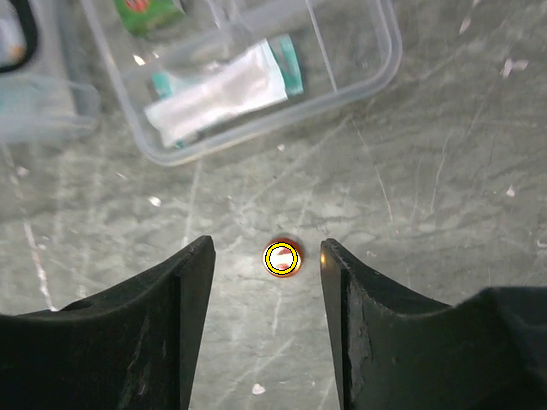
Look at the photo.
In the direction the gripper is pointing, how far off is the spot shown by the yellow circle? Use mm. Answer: 28 mm
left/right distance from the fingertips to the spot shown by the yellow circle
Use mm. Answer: Right 4 mm
